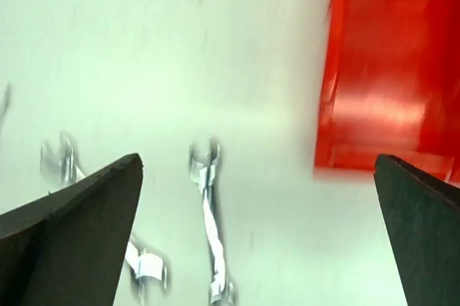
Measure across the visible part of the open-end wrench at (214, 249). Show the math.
True span: about 12.9 cm
Edges: (204, 157), (220, 302)
Span in the image = sqrt((220 - 204)^2 + (302 - 157)^2) = 146 px
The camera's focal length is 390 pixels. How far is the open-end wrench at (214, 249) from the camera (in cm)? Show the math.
Depth = focal length * true span / span in the image = 390 * 12.9 / 146 = 34.5 cm
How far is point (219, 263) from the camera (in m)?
0.35
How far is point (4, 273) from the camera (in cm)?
7.0
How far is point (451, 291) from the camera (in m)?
0.09
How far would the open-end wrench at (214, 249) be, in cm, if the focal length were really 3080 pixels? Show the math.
Depth = focal length * true span / span in the image = 3080 * 12.9 / 146 = 272.1 cm
